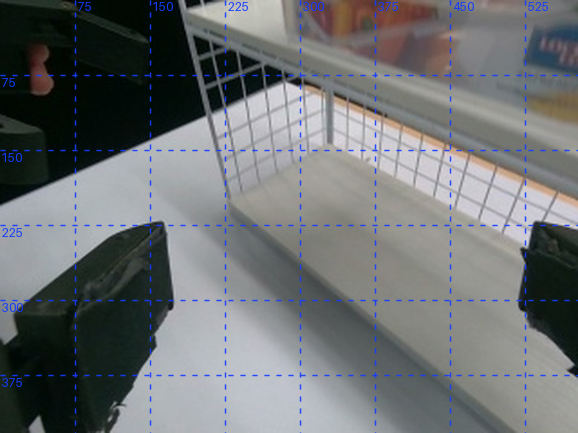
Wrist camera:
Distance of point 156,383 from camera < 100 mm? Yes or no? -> no
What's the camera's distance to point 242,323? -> Estimated at 332 mm.
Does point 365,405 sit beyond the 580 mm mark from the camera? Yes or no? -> no
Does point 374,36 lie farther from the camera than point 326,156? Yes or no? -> no
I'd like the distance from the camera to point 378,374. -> I'd say 288 mm.
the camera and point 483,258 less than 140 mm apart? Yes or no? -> no
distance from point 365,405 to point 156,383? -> Roughly 157 mm in a straight line.
